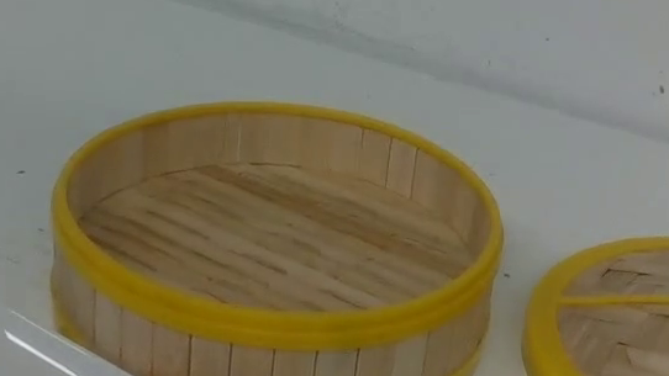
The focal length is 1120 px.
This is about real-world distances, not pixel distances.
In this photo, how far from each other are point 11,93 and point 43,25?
139 millimetres

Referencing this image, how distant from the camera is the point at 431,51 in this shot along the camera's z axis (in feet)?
2.959

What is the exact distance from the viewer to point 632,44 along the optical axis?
816 millimetres

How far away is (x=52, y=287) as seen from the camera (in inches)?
21.61

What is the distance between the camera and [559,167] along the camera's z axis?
763mm

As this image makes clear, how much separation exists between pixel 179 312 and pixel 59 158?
0.277m

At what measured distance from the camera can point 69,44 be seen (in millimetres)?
876

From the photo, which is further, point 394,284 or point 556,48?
point 556,48

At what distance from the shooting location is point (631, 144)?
80.7cm

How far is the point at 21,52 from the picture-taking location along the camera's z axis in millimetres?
856

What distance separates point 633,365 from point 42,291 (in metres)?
0.295

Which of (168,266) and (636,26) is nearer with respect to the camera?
(168,266)

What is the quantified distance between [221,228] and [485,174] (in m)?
0.226

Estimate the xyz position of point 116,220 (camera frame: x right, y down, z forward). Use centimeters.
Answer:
(-11.4, 1.7, 57.9)

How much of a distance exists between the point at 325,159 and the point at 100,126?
0.610ft

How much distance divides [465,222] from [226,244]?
0.126 meters

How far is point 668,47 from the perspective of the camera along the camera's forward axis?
2.633ft

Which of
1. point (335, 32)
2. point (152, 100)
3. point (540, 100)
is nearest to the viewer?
point (152, 100)

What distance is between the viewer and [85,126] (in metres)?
0.750

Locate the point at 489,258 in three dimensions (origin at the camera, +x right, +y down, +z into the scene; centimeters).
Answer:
(7.1, 3.2, 51.8)

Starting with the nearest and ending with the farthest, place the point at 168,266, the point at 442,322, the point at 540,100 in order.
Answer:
the point at 442,322, the point at 168,266, the point at 540,100

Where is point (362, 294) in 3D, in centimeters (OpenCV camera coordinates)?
(1.4, 5.2, 54.6)

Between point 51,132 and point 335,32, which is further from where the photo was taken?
point 335,32
